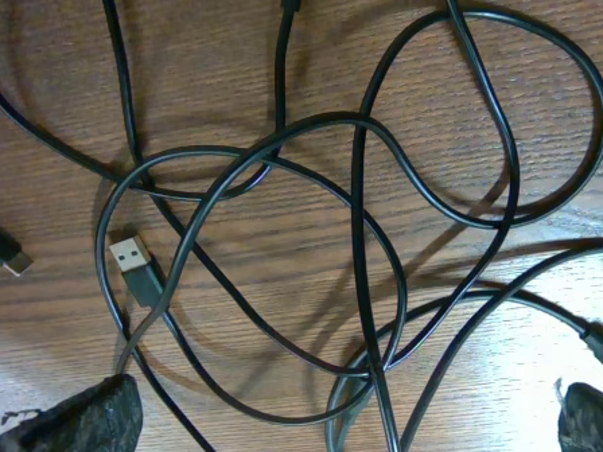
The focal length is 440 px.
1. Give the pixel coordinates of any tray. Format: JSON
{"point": null}
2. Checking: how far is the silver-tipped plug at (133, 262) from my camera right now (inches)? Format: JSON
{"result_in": 7.1}
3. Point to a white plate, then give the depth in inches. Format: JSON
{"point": null, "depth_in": null}
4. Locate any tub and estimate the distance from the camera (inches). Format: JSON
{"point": null, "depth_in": null}
